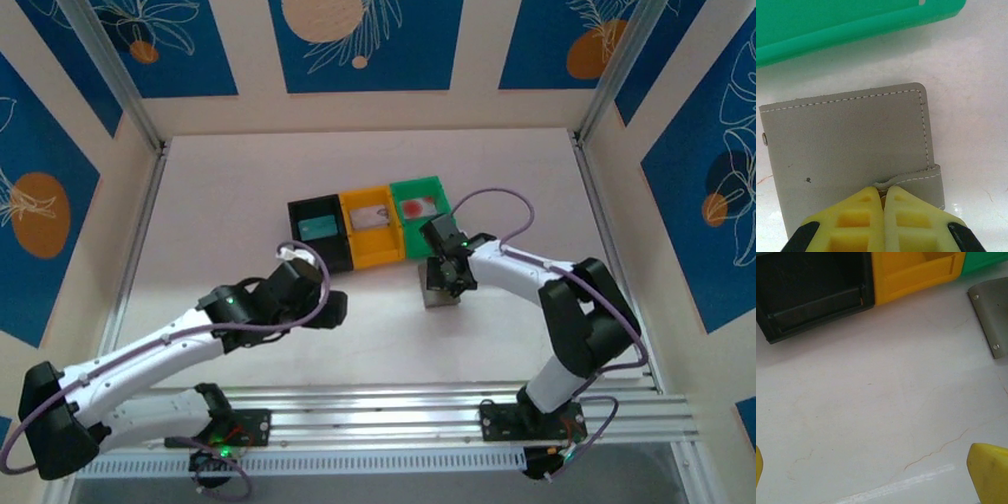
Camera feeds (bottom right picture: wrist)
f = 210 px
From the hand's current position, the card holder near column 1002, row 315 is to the right.
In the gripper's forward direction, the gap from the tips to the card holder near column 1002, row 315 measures 210 mm.
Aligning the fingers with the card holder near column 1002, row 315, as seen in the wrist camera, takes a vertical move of 30 mm up.
